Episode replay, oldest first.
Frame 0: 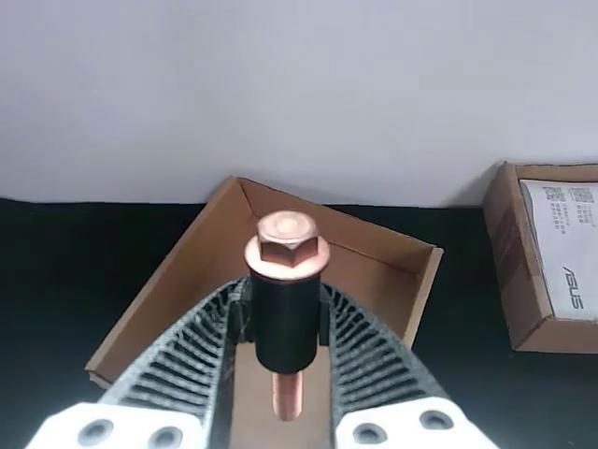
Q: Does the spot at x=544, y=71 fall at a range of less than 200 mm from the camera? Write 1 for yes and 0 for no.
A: 0
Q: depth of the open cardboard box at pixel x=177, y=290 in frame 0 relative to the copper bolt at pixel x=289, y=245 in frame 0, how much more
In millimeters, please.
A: 178 mm
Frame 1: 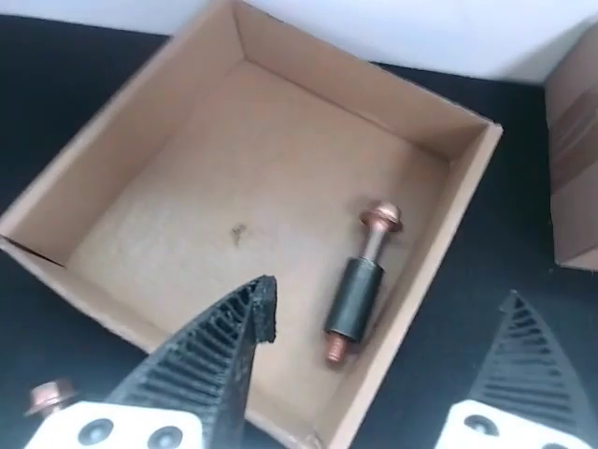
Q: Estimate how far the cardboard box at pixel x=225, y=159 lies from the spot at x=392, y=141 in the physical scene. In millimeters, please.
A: 89 mm
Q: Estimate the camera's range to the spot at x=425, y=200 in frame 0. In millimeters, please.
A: 332 mm
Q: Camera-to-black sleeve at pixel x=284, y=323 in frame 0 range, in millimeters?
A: 116 mm
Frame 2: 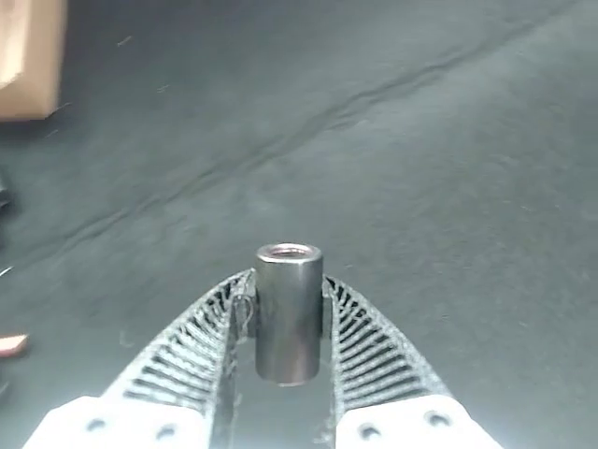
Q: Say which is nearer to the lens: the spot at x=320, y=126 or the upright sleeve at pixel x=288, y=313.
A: The upright sleeve at pixel x=288, y=313
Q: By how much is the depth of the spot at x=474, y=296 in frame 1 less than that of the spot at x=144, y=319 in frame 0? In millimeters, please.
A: 59 mm
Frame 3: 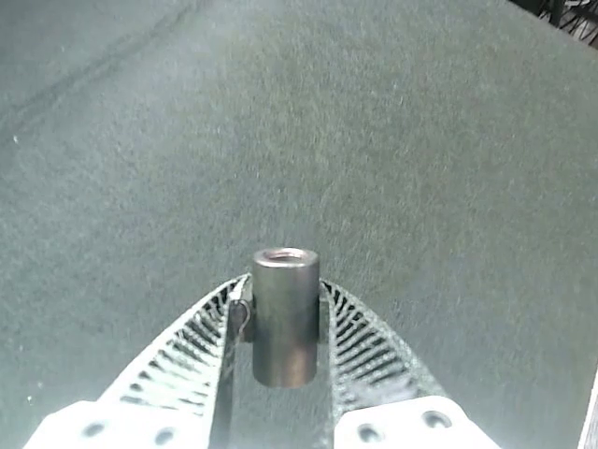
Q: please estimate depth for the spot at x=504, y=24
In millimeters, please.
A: 325 mm
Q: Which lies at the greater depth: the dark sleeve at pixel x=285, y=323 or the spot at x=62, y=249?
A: The spot at x=62, y=249
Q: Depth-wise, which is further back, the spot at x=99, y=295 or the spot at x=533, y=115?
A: The spot at x=533, y=115
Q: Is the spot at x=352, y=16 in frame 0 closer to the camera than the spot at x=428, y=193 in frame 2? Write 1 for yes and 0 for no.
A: 1
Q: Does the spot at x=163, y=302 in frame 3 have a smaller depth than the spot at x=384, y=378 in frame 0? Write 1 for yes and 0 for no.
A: 0
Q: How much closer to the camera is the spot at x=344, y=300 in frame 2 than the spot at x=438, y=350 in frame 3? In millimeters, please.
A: 86 mm
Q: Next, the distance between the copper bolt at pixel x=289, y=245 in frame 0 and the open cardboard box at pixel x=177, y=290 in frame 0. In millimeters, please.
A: 198 mm
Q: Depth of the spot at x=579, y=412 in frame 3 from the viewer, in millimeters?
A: 205 mm
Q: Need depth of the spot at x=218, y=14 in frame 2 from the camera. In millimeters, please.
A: 323 mm
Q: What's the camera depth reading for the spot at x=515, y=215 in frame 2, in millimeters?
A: 270 mm
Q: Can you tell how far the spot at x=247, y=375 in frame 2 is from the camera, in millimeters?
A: 245 mm
